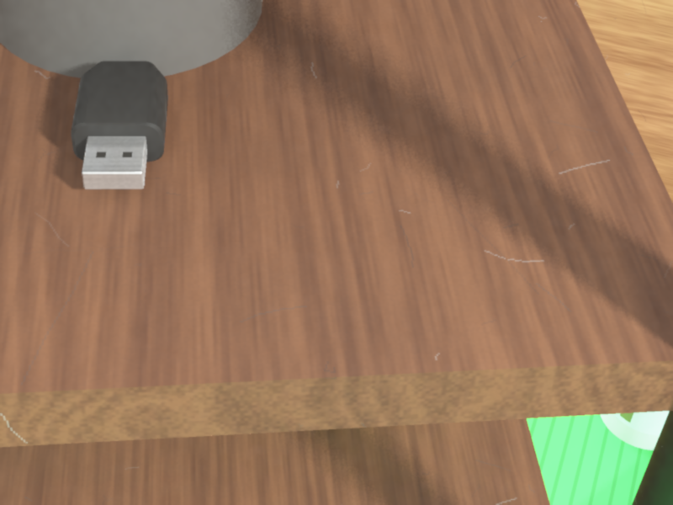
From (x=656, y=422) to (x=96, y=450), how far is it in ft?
1.406

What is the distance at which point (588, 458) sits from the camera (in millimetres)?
687

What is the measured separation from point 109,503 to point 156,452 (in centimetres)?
2.2

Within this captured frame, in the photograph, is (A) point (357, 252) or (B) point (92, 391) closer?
(B) point (92, 391)

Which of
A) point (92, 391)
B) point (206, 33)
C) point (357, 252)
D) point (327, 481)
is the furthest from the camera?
point (327, 481)

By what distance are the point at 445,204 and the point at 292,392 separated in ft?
0.187

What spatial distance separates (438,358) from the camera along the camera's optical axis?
7.97 inches

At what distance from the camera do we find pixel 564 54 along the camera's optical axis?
275 mm

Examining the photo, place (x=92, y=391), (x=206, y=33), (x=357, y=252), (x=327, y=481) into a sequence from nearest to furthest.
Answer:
(x=92, y=391) < (x=357, y=252) < (x=206, y=33) < (x=327, y=481)

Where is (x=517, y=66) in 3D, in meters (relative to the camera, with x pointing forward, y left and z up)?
(0.271, -0.044, 0.045)

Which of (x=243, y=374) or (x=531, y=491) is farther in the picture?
(x=531, y=491)

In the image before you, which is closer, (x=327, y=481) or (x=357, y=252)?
(x=357, y=252)

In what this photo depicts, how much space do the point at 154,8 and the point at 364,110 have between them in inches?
2.05

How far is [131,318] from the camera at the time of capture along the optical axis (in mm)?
206

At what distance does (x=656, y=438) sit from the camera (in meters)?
0.685

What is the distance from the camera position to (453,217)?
0.755 feet

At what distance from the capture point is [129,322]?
205mm

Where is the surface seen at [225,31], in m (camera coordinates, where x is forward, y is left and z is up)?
(0.264, 0.026, 0.052)

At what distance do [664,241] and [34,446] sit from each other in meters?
0.205

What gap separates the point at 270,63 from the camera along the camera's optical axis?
267 millimetres

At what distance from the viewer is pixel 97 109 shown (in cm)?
23.4

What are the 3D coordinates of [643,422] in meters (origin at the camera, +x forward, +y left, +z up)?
(0.678, -0.186, -0.103)

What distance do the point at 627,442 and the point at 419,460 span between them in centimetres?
38.8
